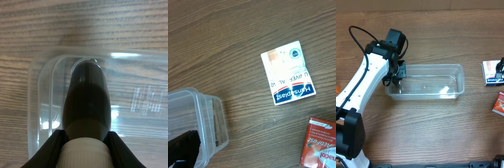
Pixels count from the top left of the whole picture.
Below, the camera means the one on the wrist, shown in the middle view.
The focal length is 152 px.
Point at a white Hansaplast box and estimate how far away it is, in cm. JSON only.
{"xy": [288, 74], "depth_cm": 28.5}
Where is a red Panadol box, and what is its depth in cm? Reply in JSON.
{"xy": [326, 144], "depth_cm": 26.1}
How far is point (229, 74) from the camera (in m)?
0.35
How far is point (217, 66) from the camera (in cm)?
35.9
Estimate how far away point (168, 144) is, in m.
0.07
